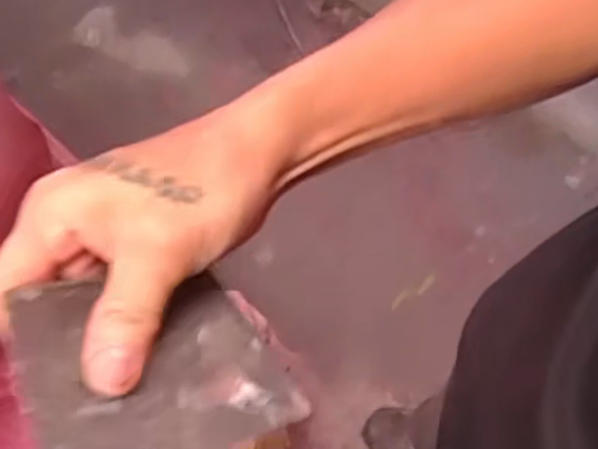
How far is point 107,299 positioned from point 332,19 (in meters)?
1.694

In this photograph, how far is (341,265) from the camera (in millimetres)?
1491

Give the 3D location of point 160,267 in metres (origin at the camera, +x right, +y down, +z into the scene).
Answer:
(-0.053, 0.017, 0.288)

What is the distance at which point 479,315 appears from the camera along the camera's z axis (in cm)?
47.4

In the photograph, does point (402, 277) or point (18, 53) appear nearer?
point (402, 277)

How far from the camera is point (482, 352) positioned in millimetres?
467

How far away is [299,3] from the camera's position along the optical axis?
1.856 metres

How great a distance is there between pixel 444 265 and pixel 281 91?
1.229 m

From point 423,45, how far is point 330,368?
1.177 meters

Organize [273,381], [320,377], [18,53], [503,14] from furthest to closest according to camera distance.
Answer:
[18,53], [320,377], [503,14], [273,381]

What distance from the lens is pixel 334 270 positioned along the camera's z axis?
4.884 feet

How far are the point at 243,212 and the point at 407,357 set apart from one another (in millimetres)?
1243

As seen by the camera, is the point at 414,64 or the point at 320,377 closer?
the point at 414,64

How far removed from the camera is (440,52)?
1.156 feet

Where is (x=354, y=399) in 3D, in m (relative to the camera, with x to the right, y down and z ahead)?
(0.107, 0.339, 1.455)

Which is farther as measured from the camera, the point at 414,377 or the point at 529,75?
the point at 414,377

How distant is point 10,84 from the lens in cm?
175.4

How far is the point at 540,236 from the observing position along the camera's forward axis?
59.85 inches

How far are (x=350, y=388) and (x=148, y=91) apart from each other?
814mm

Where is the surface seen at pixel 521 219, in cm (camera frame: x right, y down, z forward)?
(43.0, -0.8, 150.4)

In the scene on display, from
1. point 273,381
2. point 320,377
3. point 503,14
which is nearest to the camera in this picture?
point 273,381

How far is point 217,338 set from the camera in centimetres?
32.6

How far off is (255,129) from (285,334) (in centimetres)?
117.5
